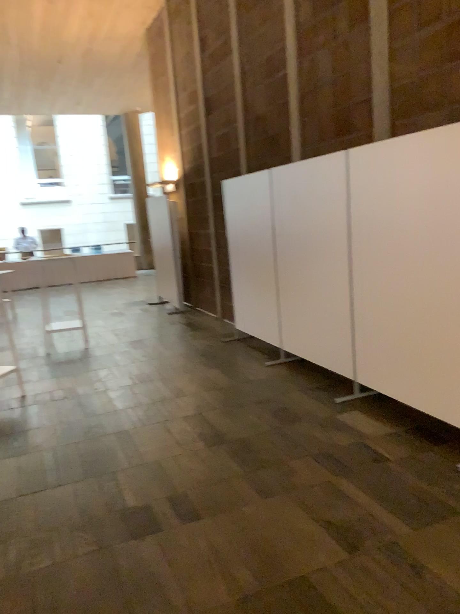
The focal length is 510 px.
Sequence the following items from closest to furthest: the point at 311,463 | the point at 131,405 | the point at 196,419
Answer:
the point at 311,463 < the point at 196,419 < the point at 131,405

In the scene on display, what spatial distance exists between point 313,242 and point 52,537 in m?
2.93

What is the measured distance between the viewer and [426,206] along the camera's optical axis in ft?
10.1

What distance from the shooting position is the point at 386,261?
138 inches

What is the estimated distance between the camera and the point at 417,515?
253 centimetres

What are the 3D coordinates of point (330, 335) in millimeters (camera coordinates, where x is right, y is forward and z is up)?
(847, 4340, -260)

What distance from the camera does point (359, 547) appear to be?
2.32m

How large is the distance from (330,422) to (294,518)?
1191 mm

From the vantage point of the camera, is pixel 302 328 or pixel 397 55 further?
pixel 302 328

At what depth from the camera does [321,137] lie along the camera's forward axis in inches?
174

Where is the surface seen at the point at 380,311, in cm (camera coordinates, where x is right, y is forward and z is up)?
(107, 365, -5)

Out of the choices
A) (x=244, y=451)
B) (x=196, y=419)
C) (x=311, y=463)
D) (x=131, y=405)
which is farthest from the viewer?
(x=131, y=405)

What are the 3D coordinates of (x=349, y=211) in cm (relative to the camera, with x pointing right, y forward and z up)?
(89, 381, 70)

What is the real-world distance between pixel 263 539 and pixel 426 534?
2.49 ft

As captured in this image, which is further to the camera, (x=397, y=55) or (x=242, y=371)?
(x=242, y=371)

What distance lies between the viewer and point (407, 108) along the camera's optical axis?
345 centimetres

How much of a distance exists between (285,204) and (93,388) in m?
2.48

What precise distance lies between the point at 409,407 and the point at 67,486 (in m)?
2.36

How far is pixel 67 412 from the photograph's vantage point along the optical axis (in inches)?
169

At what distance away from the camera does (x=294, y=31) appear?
4.59 meters

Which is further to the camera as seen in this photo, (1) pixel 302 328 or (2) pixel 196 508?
(1) pixel 302 328

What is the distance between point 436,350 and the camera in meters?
3.18

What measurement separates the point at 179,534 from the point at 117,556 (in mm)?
309
